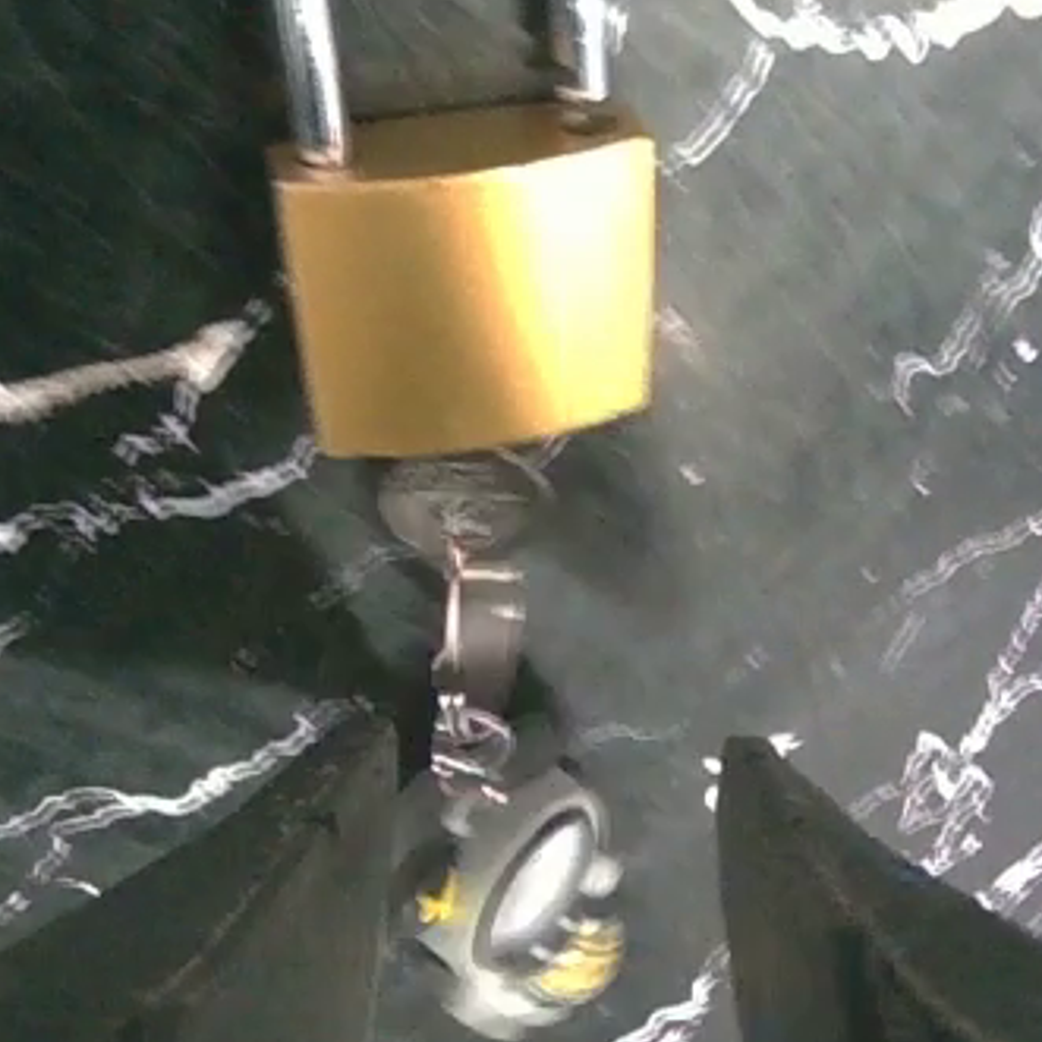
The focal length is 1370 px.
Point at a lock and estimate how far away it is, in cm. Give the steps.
Location: (467, 215)
Endpoints: (274, 149), (634, 116)
Size in pixels = √((634 − 274)² + (149 − 116)²) = 362 px
True size ≈ 2.9 cm
Depth = focal length × true size ÷ size in pixels = 1370 × 2.9 ÷ 362 = 11.0 cm
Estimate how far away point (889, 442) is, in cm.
15.0
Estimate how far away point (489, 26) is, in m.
0.108
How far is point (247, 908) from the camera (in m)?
0.092
